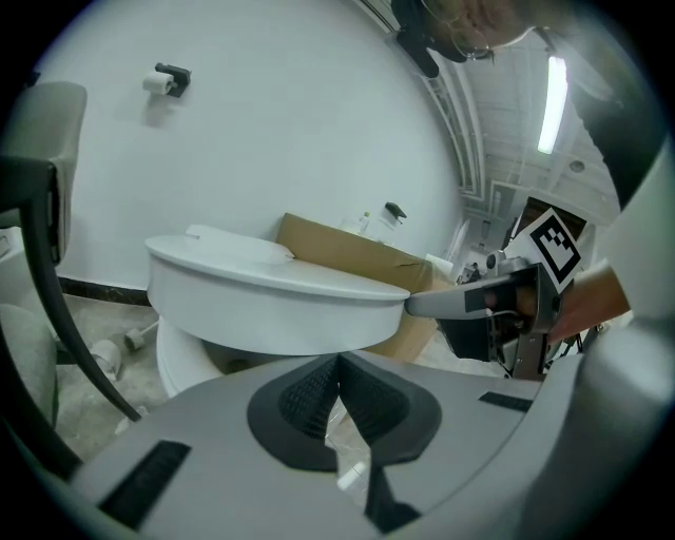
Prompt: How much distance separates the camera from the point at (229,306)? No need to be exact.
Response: 0.08 metres or so.

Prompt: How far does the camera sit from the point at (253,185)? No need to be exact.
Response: Approximately 0.68 metres.

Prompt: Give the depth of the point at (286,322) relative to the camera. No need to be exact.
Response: It's about 0.09 metres away.

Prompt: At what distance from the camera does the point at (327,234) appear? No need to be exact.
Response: Estimated at 0.54 metres.

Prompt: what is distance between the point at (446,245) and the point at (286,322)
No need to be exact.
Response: I get 3.88 metres.

